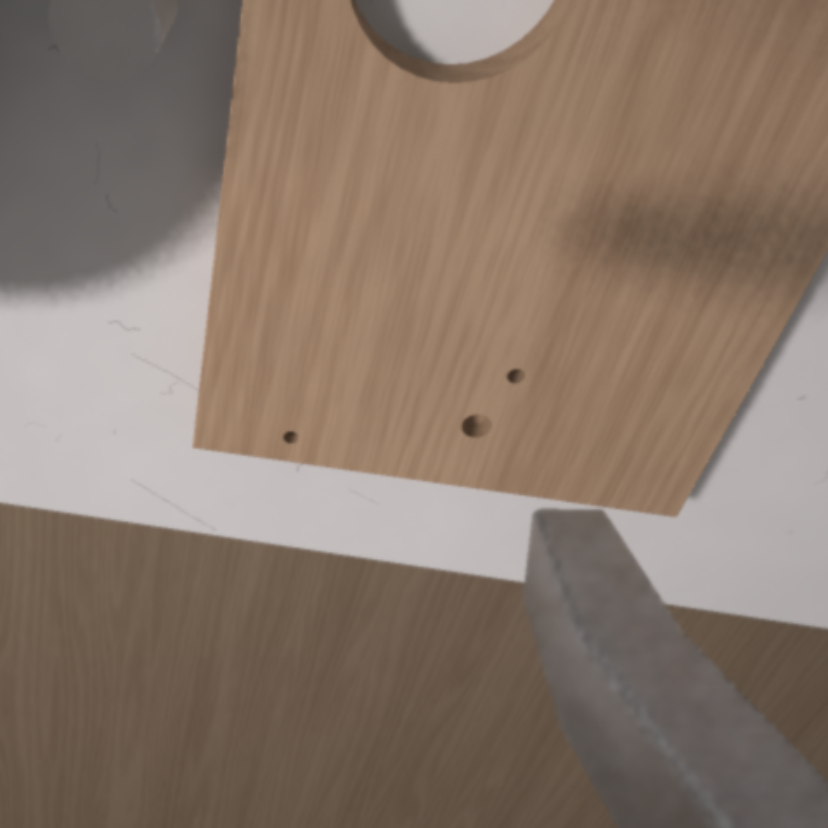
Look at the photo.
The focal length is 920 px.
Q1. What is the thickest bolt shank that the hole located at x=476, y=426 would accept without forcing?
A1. ~1.0 cm

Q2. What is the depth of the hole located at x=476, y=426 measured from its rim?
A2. ~0.7 cm

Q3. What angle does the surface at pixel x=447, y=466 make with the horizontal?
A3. ~0°

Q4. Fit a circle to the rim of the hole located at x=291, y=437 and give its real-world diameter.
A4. ~0.5 cm

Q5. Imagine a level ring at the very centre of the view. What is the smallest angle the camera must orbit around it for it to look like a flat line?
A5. ~51°

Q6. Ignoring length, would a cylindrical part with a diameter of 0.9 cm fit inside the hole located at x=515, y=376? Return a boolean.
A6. False

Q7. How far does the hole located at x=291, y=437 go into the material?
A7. ~0.5 cm

